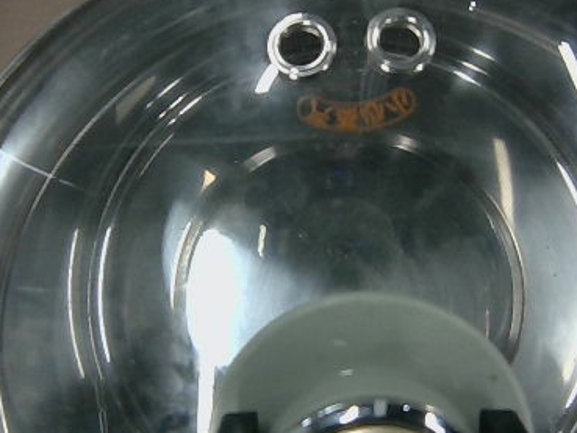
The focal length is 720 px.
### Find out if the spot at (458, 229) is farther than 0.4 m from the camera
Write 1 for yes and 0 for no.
0

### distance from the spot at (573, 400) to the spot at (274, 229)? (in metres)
0.126 m or so.

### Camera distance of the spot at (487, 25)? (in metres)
0.191 m.

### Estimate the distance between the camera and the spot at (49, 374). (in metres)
Approximately 0.221 m.

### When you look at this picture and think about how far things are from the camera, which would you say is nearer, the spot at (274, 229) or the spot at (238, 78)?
I'd say the spot at (238, 78).

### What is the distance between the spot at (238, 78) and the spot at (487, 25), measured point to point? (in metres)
Close to 0.080 m.

